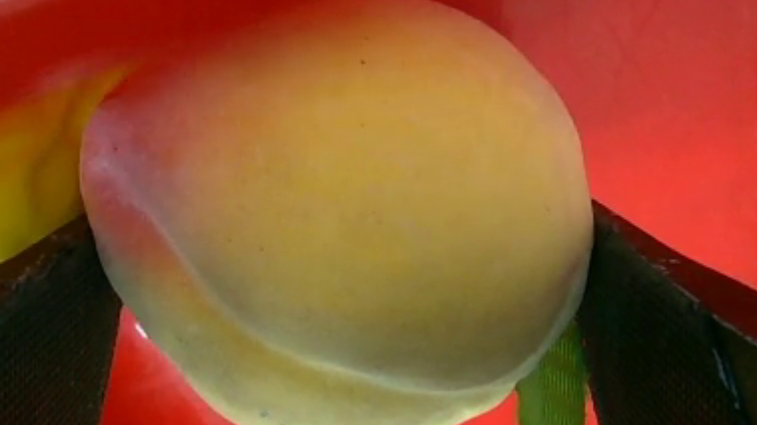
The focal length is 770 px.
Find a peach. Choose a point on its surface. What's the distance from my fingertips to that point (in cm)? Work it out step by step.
Where the fingertips would meet: pixel (343, 207), depth ≈ 14.9 cm
Peach: pixel (340, 204), depth ≈ 10.4 cm
Forward = object depth - fingertip depth = 10.4 - 14.9 = -4.5 cm
Right of the fingertips ≈ 0.0 cm
Down from the fingertips ≈ -0.6 cm
Distance = √(forward² + right² + down²) = √((-4.5)² + 0.0² + (-0.6)²) = 4.5 cm
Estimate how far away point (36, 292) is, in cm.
10.1
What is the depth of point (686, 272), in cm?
10.2
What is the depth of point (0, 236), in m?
0.129
